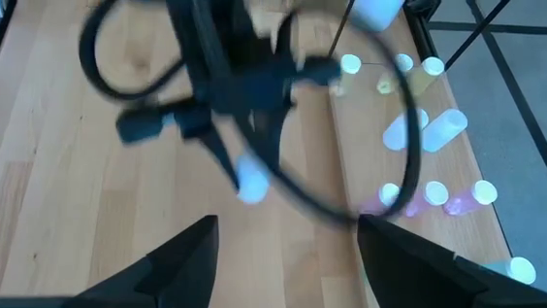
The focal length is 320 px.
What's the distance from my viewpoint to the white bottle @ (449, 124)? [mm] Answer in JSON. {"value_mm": 393}
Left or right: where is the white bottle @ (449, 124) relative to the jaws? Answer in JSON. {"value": "right"}
